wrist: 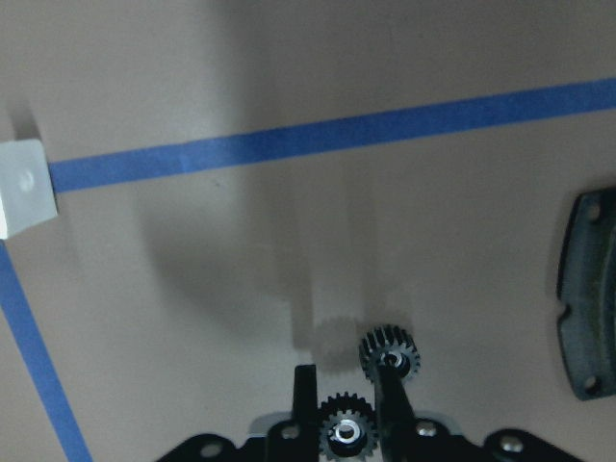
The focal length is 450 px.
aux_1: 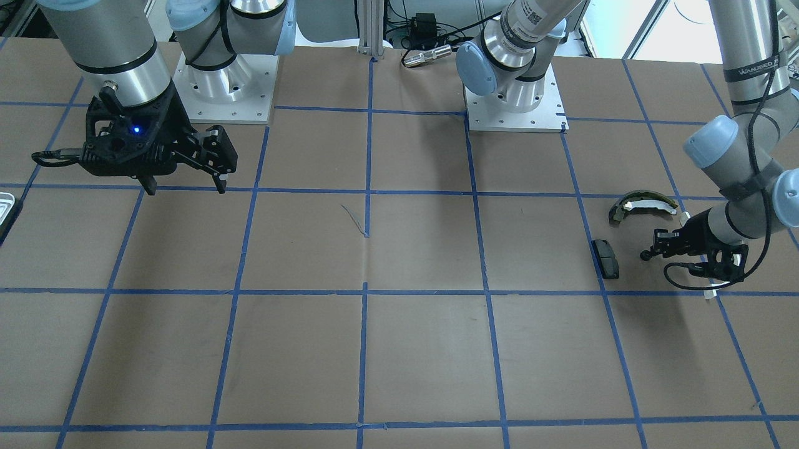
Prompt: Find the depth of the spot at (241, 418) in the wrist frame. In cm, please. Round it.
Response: 18

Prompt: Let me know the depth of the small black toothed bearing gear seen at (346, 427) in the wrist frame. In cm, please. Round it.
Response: 15

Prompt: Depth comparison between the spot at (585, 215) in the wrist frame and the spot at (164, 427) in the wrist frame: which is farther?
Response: spot at (164, 427) in the wrist frame

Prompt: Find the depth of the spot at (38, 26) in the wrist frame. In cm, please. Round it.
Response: 13

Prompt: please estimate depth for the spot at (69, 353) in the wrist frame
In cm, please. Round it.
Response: 17

